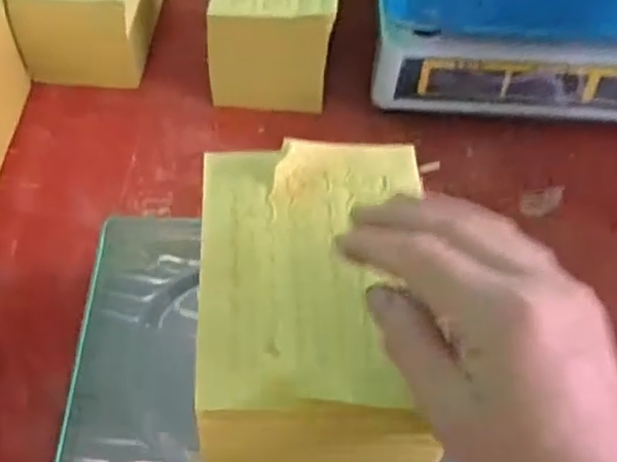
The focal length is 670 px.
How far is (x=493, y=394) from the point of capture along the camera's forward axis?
0.811 ft

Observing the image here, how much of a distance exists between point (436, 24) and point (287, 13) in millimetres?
134

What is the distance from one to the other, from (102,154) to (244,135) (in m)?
0.14

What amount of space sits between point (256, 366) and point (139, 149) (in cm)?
40.3

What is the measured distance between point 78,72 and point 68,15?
66 mm

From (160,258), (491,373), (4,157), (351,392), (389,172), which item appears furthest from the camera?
(4,157)

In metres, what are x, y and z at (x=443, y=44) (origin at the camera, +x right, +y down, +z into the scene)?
(0.116, -0.166, 0.661)

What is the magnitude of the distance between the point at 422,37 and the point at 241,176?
341 mm

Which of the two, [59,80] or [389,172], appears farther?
[59,80]

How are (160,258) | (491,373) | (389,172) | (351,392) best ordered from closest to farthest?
(491,373) → (351,392) → (389,172) → (160,258)

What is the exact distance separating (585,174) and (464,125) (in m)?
0.12

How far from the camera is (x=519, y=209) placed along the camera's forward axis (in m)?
0.66

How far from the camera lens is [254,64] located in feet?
2.17

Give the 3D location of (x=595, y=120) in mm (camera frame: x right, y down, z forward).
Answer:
(260, -99, 697)

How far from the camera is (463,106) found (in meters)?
0.69

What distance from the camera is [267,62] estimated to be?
0.66 meters

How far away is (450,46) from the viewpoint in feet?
2.17

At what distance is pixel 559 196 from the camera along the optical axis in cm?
66.6

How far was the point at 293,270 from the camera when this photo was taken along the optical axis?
347mm

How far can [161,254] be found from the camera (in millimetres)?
480

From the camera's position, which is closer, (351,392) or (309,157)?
(351,392)

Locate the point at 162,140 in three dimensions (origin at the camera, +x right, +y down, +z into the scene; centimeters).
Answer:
(-14.7, -9.0, 66.9)

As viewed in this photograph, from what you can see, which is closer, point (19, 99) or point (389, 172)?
point (389, 172)
